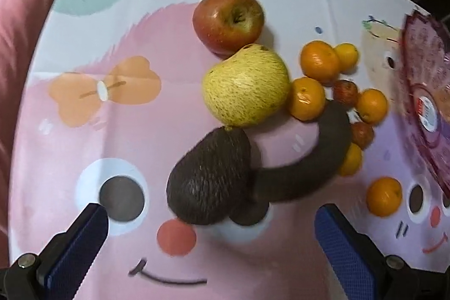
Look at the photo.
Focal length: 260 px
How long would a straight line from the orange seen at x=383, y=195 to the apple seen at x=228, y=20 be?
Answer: Approx. 23.0 centimetres.
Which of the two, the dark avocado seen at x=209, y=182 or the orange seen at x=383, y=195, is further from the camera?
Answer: The orange.
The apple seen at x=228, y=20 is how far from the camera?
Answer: Approx. 20.6 centimetres.
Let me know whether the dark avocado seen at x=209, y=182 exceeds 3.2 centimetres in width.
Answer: Yep.
